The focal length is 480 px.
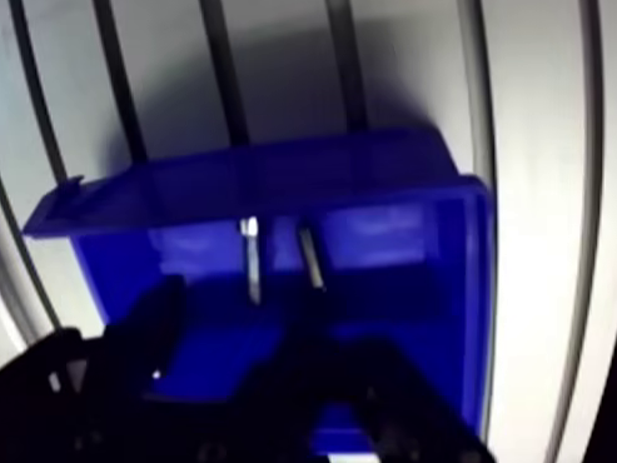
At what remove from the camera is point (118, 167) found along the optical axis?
0.698 feet

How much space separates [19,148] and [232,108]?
0.121 metres

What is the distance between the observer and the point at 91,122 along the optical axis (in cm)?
20.4

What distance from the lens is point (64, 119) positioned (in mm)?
206

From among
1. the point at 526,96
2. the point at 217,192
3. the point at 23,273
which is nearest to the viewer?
the point at 217,192

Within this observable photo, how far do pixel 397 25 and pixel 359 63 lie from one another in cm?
2.2

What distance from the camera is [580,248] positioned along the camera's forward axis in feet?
0.659

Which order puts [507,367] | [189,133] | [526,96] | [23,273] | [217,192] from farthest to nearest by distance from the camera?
[23,273], [507,367], [189,133], [526,96], [217,192]

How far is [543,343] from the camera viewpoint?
22.0cm

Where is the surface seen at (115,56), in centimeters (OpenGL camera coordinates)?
(-8.8, 7.9, -19.5)

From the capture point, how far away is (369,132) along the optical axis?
18.6cm

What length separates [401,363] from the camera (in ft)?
0.380

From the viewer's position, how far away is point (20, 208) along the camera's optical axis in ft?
0.762

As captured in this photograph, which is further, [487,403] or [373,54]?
[487,403]

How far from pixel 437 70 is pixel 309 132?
0.187 ft

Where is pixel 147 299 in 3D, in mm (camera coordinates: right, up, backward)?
(-54, -22, -153)

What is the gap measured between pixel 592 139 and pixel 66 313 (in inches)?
11.56

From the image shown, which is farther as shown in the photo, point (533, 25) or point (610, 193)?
point (610, 193)

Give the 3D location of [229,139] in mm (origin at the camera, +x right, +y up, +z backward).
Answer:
(-33, 39, -199)

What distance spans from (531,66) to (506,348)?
138mm

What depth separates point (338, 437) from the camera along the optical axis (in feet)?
0.564

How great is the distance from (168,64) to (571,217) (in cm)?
18.7

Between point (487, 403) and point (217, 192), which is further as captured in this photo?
point (487, 403)
